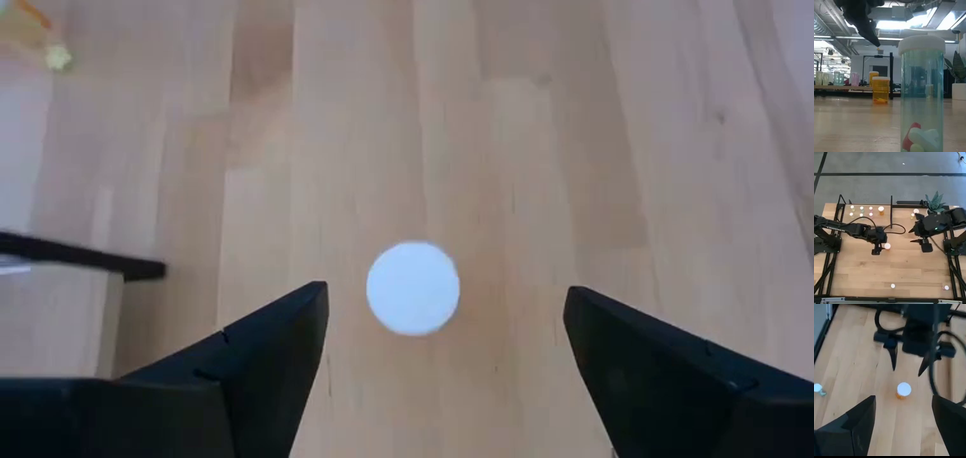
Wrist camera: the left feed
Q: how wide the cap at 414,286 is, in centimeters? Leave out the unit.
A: 4.4
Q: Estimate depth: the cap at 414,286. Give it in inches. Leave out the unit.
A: 7.8
